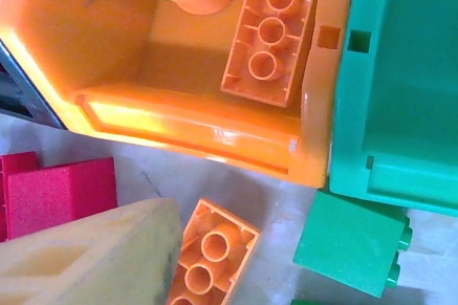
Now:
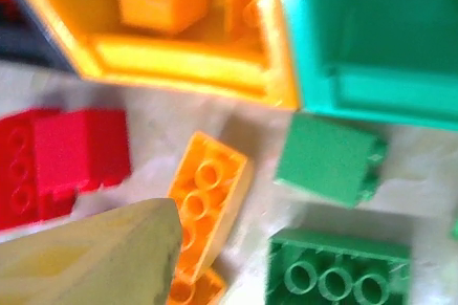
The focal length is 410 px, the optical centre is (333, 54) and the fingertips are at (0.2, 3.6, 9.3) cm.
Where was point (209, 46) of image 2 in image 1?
[223, 116]
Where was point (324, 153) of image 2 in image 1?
[349, 236]
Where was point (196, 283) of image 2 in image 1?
out of view
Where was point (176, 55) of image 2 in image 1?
[185, 121]
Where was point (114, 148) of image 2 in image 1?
[102, 204]
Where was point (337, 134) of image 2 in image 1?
[364, 217]
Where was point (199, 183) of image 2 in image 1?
[205, 254]
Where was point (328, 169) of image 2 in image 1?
[354, 254]
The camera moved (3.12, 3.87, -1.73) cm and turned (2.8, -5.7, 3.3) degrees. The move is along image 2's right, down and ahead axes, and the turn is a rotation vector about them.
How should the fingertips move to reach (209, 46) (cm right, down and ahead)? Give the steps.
In image 1: (223, 116)
Lens distortion: small
Corrected for the turn = (223, 116) rotated by (-2.8, 5.7, -3.3) degrees = (269, 140)
Disparity in y = 140 - 46 = 94 px
Pixels from centre = 140 - 54 = 86 px
Depth = (focal length * move down - pixels from centre * move ahead) / disparity = (410 * 3.87 - 86 * (-1.73)) / 94 = (1586.7 - (-148.78)) / 94 = 1735.48 / 94 = 18.5 cm
Right of the camera = (x - centre x) * depth / focal length = (209 - 333) * 18.5 / 410 = -5.6 cm
Down from the camera = (y - centre y) * depth / focal length = (46 - 54) * 18.5 / 410 = -0.4 cm
Offset = (right, down, depth) - fingertips = (-5.6, -0.4, 18.5) - (0.2, 3.6, 9.3) = (-5.8, -4.0, 9.2) cm
Is that point where the fingertips would close? no
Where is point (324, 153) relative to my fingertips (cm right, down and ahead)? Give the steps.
In image 1: (349, 236)
Lens distortion: small
Corrected for the turn = (349, 236) rotated by (-2.8, 5.7, -3.3) degrees = (402, 260)
Disparity in y = 260 - 153 = 107 px
Pixels from centre = 260 - 54 = 206 px
Depth = (focal length * move down - pixels from centre * move ahead) / disparity = (410 * 3.87 - 206 * (-1.73)) / 107 = (1586.7 - (-356.38)) / 107 = 1943.08 / 107 = 18.2 cm
Right of the camera = (x - centre x) * depth / focal length = (324 - 333) * 18.2 / 410 = -0.4 cm
Down from the camera = (y - centre y) * depth / focal length = (153 - 54) * 18.2 / 410 = 4.4 cm
Offset = (right, down, depth) - fingertips = (-0.4, 4.4, 18.2) - (0.2, 3.6, 9.3) = (-0.6, 0.8, 8.9) cm
Is that point where the fingertips would close? no
